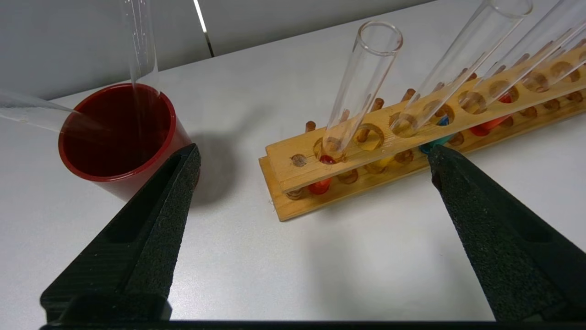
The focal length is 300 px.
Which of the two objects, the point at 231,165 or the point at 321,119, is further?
the point at 321,119

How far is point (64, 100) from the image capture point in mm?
332

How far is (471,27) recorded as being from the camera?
134 millimetres

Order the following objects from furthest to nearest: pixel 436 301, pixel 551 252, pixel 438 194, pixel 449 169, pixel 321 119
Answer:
1. pixel 321 119
2. pixel 438 194
3. pixel 436 301
4. pixel 449 169
5. pixel 551 252

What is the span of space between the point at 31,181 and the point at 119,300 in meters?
0.317

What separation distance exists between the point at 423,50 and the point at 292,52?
0.530 ft

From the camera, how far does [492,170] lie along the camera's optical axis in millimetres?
295

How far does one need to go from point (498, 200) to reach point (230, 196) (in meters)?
0.229

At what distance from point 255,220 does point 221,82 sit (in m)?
0.167

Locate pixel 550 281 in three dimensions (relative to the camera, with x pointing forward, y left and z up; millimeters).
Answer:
(64, -57, -26)

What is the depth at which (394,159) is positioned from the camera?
28.2 cm

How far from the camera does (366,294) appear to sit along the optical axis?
245mm

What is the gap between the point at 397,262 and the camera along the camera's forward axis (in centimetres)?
25.6

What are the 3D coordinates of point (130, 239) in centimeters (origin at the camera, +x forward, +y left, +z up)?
(7.5, 4.1, -2.0)

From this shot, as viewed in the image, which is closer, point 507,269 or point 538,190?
point 507,269

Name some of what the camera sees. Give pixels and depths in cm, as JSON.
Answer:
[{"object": "dark red cup", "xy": [120, 137], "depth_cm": 24.4}]

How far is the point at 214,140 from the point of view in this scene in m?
0.307

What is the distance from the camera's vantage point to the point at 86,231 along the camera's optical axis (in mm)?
268
